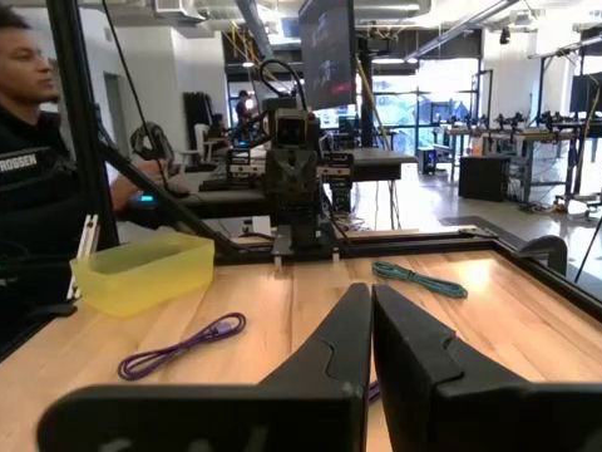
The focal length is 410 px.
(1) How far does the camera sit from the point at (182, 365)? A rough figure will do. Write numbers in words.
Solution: forty-six centimetres
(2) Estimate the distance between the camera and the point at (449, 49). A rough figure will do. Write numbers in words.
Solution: five hundred thirty-four centimetres
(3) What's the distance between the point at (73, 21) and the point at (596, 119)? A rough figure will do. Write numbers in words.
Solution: five hundred eight centimetres
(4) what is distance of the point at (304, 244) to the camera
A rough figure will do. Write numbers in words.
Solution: seventy-seven centimetres
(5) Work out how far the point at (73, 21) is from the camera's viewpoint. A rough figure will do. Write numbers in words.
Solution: sixty-seven centimetres
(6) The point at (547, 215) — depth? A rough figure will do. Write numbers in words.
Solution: four hundred twenty-eight centimetres
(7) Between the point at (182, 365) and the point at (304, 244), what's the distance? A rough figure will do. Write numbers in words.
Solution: thirty-six centimetres
